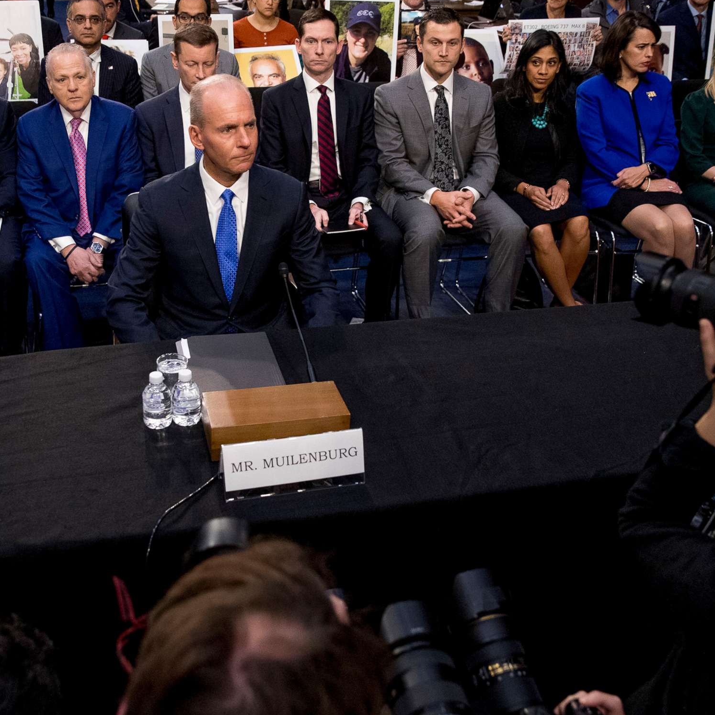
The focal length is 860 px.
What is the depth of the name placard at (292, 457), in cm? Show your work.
Opposite edges: (222, 468), (363, 449)
Actual span parallel to the image plane ≈ 28.8 cm
Span in pixels = √((363 − 222)² + (468 − 449)²) = 142 px
Distance = focal length × actual span ÷ span in pixels = 860 × 28.8 ÷ 142 = 174.4 cm
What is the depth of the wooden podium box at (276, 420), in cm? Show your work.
Opposite edges: (205, 427), (341, 395)
Actual span parallel to the image plane ≈ 29.6 cm
Span in pixels = √((341 − 205)² + (427 − 395)²) = 140 px
Distance = focal length × actual span ÷ span in pixels = 860 × 29.6 ÷ 140 = 181.8 cm
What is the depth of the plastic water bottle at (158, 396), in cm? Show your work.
Opposite edges: (154, 370), (158, 429)
Actual span parallel to the image plane ≈ 13.4 cm
Span in pixels = √((158 − 154)² + (429 − 370)²) = 59 px
Distance = focal length × actual span ÷ span in pixels = 860 × 13.4 ÷ 59 = 195.3 cm
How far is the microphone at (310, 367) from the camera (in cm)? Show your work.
Opposite edges: (282, 262), (316, 382)
Actual span parallel to the image plane ≈ 33.1 cm
Span in pixels = √((316 − 282)² + (382 − 262)²) = 125 px
Distance = focal length × actual span ÷ span in pixels = 860 × 33.1 ÷ 125 = 227.7 cm
